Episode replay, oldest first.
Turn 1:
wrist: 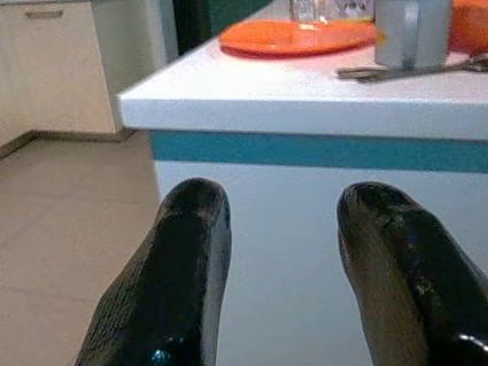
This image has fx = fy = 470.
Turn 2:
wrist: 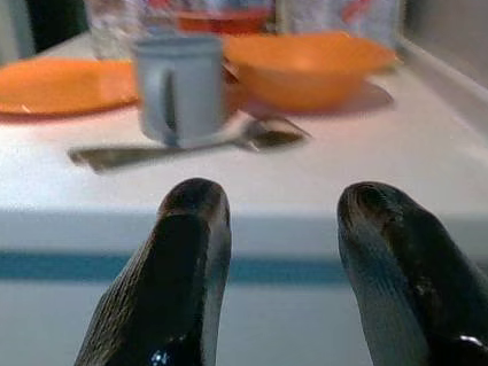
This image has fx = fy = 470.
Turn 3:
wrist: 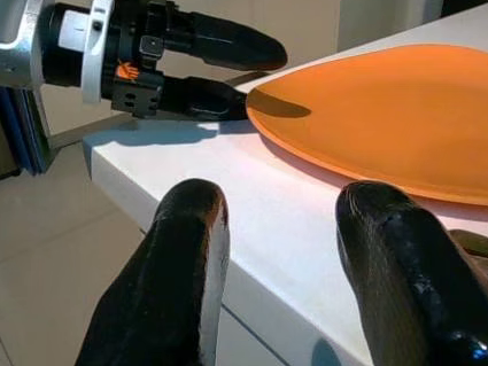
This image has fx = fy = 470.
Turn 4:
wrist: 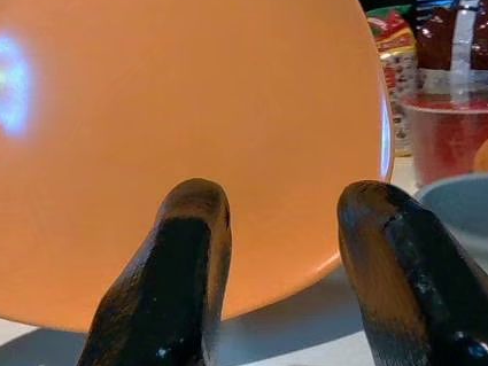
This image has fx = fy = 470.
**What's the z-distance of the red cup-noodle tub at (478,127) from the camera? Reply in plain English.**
Roughly 35.7 cm from the viewpoint.

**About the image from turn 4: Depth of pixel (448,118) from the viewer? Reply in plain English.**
Roughly 36.7 cm from the viewpoint.

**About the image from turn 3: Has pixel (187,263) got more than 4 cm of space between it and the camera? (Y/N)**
Y.

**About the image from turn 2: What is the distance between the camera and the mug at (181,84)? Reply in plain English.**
36.1 cm or so.

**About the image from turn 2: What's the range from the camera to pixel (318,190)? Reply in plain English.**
It's roughly 31.2 cm from the lens.

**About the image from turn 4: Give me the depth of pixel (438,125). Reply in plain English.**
Looks like 37.5 cm.

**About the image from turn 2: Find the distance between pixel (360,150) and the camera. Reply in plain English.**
Approximately 37.0 cm.

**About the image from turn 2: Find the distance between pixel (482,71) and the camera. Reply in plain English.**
It's 41.2 cm away.

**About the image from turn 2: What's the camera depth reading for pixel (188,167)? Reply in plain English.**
Close to 34.7 cm.

